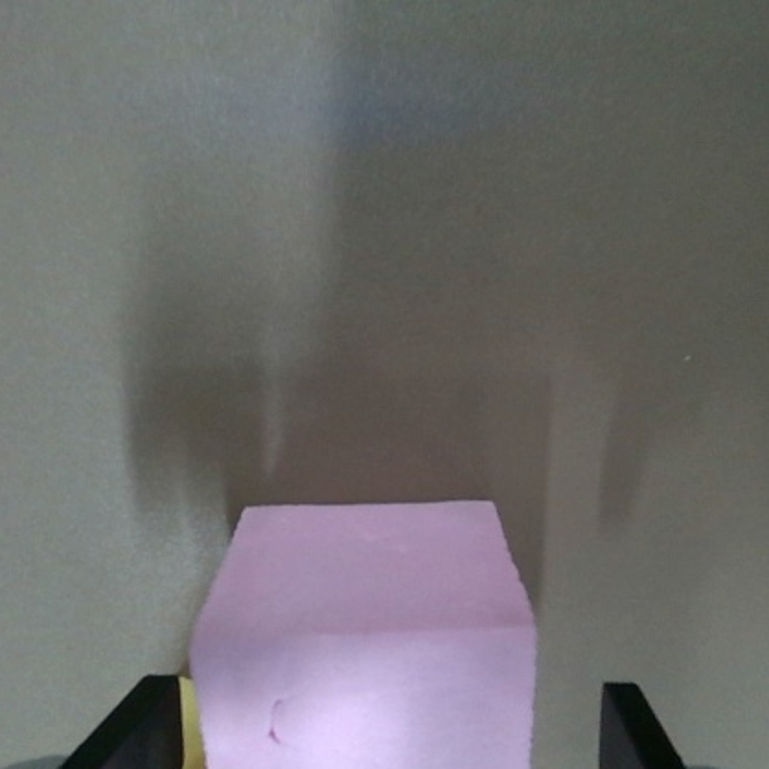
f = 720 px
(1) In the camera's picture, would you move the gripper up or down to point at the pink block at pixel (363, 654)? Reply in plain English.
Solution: Looks like up.
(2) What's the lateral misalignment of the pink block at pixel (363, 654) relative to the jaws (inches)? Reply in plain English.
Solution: From here, 0.1 inches to the left.
